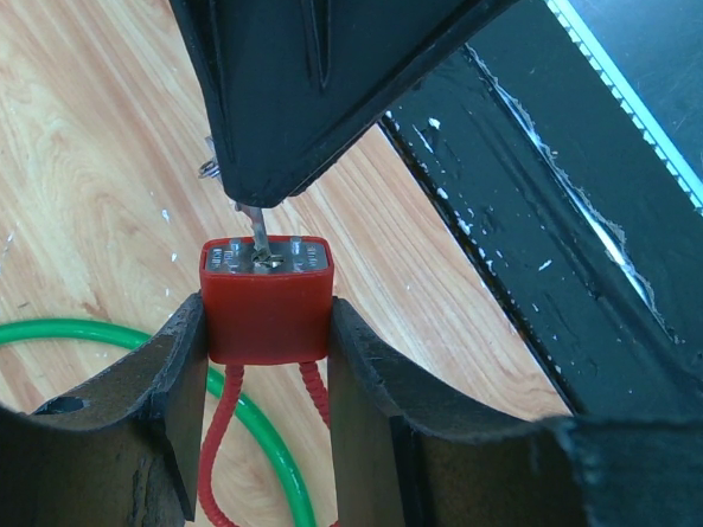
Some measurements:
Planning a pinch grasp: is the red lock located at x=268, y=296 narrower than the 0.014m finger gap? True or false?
False

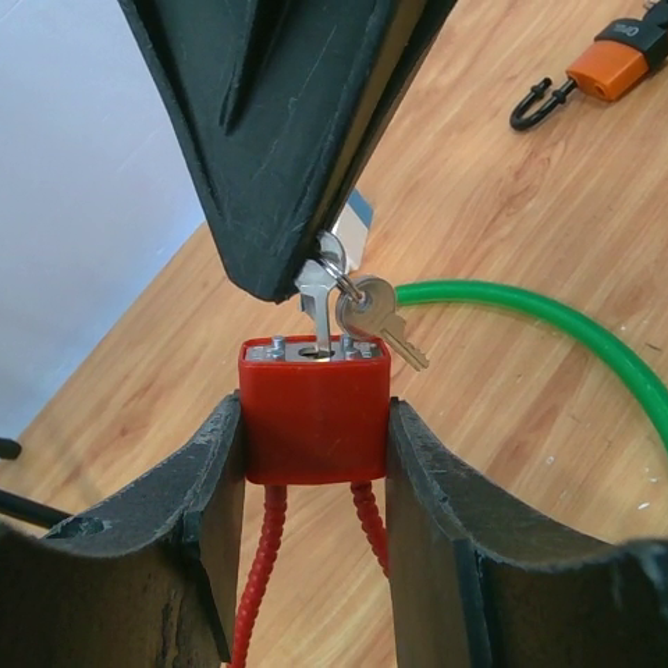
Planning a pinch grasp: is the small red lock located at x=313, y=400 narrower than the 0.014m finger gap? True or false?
False

